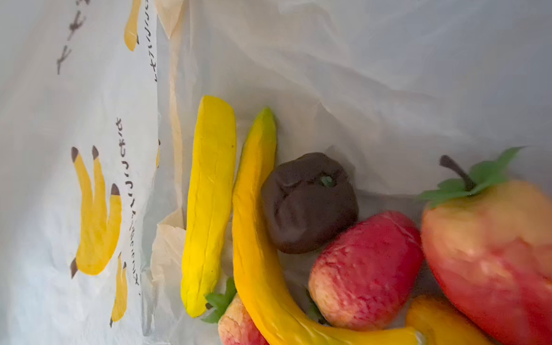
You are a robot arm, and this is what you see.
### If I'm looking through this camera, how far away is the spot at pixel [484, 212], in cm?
14.8 centimeters

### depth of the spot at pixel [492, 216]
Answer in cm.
14.6 centimeters

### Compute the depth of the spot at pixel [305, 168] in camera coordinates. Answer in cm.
19.7 centimeters

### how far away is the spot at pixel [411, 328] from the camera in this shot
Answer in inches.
6.4 inches

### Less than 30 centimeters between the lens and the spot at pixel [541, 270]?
Yes

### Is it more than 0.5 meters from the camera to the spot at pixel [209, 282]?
No

